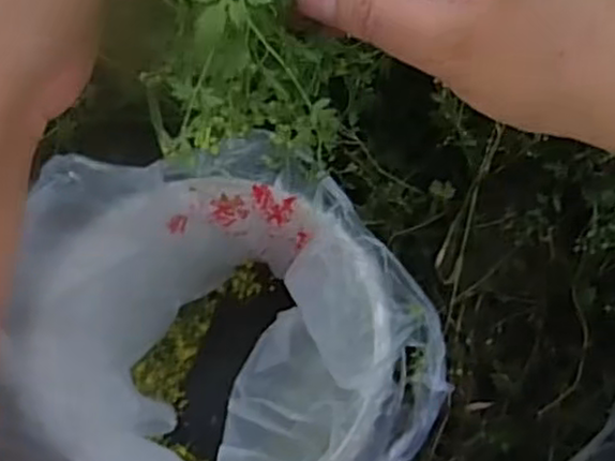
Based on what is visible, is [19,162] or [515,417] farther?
[515,417]

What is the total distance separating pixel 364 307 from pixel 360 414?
0.219 feet

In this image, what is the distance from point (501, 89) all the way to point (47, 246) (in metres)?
0.34

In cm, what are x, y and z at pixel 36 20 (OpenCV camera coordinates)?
(-7.1, -5.5, 20.7)

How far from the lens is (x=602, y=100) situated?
213mm

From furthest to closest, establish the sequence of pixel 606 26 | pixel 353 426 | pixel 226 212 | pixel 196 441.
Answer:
pixel 196 441, pixel 226 212, pixel 353 426, pixel 606 26

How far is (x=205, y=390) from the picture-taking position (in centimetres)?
65.1

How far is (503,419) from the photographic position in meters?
0.65

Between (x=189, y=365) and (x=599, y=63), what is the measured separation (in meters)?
0.52

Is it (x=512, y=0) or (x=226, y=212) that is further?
(x=226, y=212)

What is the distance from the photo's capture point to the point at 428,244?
24.73 inches

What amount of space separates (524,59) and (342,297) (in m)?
0.28

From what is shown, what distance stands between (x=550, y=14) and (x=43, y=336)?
0.37 m

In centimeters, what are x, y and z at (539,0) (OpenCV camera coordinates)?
(6.6, -6.5, 21.3)

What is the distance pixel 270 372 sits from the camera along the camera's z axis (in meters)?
0.54

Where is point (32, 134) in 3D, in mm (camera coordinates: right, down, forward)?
(-84, -29, 239)

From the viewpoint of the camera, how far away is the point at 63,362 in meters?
0.47

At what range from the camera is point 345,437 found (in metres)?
0.46

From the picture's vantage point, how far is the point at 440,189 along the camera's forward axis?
0.62m

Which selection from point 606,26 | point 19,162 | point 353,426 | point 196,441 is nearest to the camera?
point 606,26

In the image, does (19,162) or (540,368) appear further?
(540,368)

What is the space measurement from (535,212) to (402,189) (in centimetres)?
11.1

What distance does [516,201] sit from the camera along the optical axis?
2.014ft
